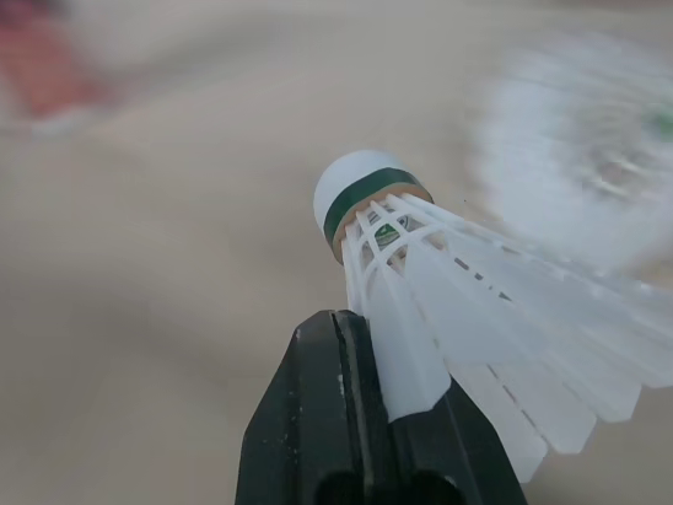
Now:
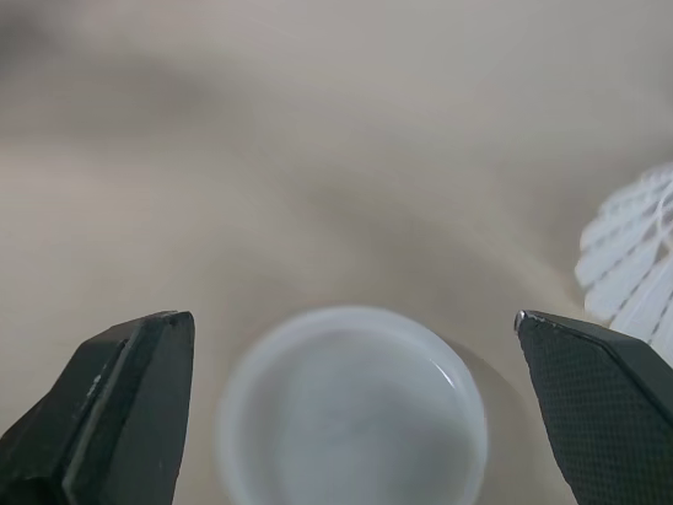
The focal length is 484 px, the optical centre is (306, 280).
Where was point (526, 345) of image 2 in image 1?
on the gripper
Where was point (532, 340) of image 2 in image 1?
on the gripper
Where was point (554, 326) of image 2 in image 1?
on the gripper
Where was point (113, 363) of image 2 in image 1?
on the gripper
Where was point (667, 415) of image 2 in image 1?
on the gripper
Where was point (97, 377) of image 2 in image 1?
on the gripper
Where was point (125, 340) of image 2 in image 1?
on the gripper
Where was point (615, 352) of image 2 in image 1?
on the gripper
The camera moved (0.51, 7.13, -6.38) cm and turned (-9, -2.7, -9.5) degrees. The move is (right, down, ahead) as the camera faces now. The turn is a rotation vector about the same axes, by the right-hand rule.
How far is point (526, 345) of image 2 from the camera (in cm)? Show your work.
In image 1: it moves with the camera, so can't triangulate
Estimated depth ≈ 9.8 cm
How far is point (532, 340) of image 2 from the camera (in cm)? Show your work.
In image 1: it moves with the camera, so can't triangulate
Estimated depth ≈ 9.5 cm
